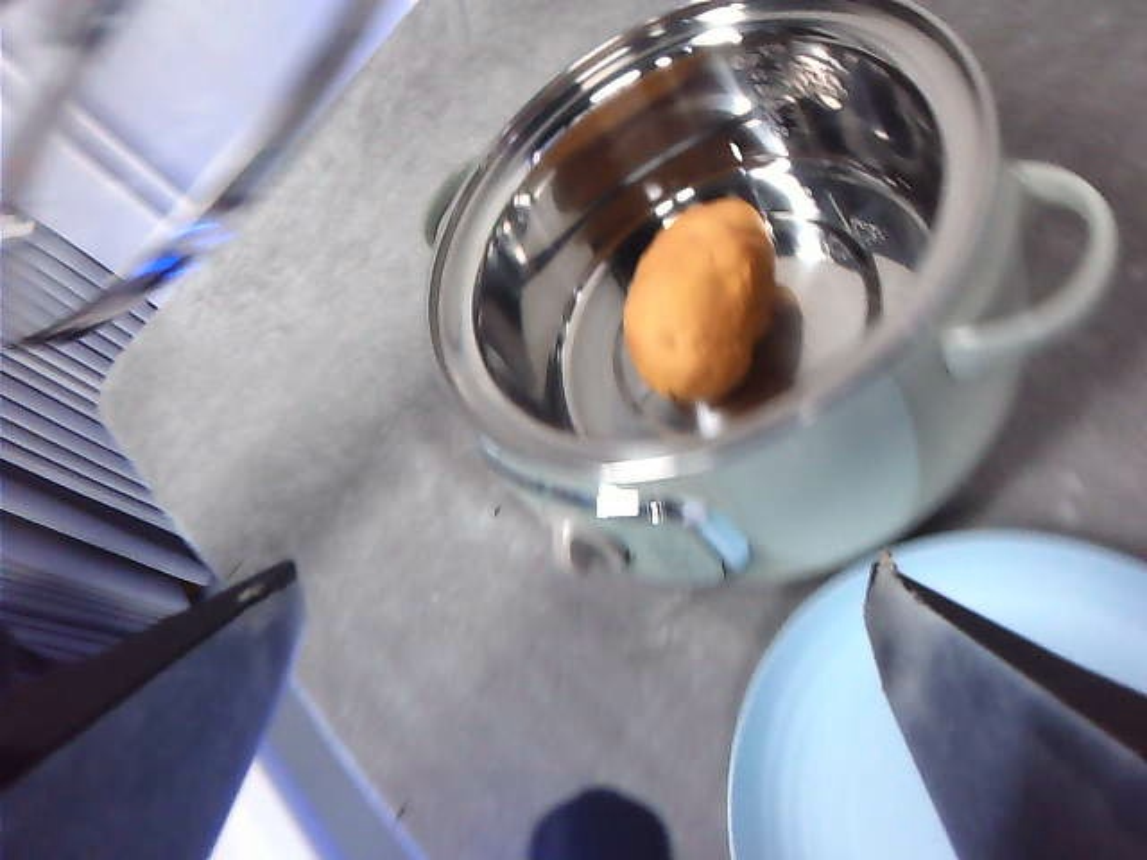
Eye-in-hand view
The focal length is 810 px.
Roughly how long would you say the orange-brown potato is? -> around 9.3 centimeters
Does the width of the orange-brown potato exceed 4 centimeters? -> Yes
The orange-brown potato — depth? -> 34.4 centimeters.
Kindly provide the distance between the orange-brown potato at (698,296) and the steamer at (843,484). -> About 10.3 centimeters.
